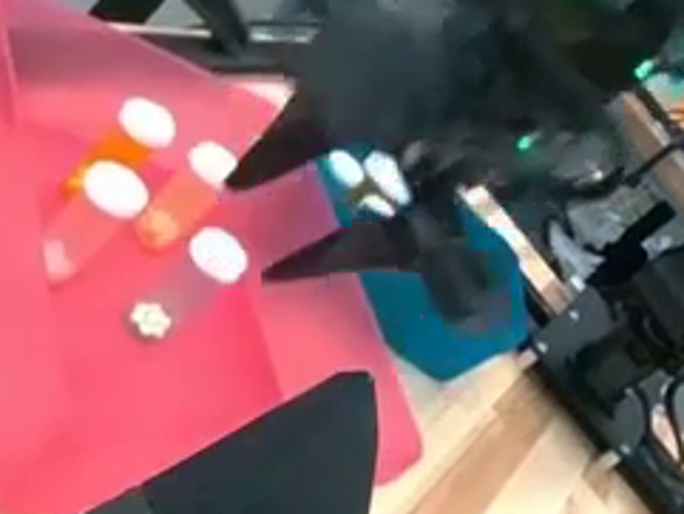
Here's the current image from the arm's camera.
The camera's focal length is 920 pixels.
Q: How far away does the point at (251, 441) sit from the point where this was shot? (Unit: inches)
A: 3.5 inches.
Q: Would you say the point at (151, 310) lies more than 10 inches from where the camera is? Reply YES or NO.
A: YES.
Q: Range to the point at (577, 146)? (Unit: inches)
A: 14.8 inches.
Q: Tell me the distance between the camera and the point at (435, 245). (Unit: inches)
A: 15.6 inches.
